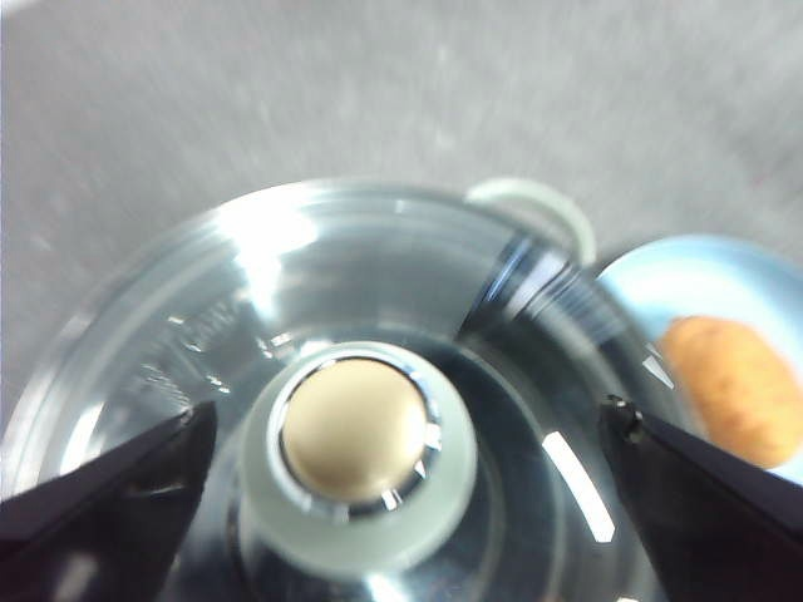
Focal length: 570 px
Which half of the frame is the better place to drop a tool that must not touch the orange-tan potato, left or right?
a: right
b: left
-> b: left
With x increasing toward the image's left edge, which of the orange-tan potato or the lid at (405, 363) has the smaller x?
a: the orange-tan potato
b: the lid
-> a: the orange-tan potato
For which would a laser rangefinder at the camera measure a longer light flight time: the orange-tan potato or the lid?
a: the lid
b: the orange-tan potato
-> b: the orange-tan potato
